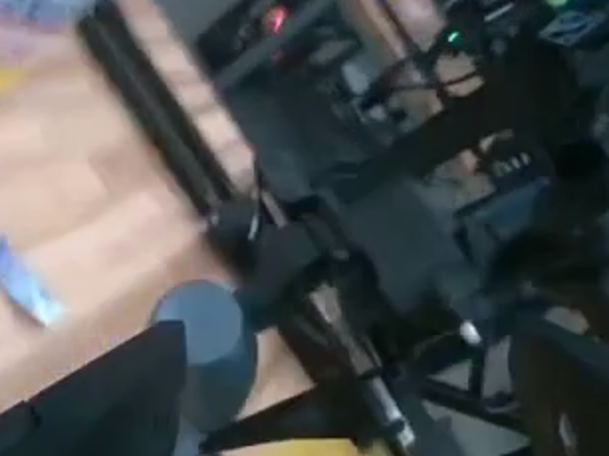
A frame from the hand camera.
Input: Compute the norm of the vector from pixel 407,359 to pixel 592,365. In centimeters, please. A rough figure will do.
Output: I get 21 cm.
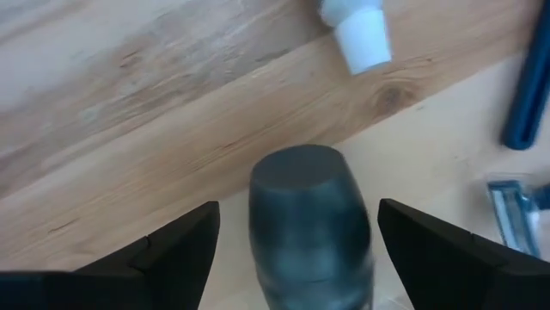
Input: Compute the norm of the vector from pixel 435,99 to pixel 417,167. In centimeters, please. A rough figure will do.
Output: I get 3 cm.
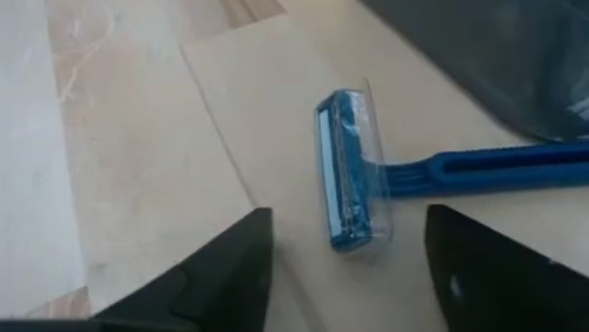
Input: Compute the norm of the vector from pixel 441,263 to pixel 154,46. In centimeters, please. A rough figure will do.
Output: I get 13 cm.
